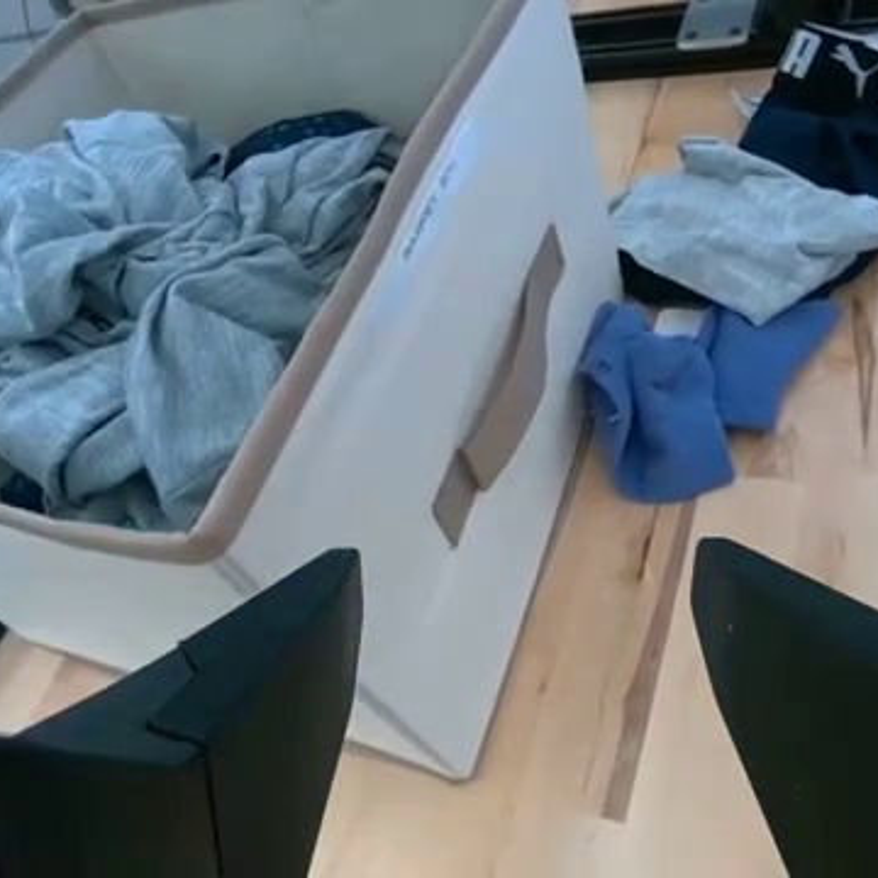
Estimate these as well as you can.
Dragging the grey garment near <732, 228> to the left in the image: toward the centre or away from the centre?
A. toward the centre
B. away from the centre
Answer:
A
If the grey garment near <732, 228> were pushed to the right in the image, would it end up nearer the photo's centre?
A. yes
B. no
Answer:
B
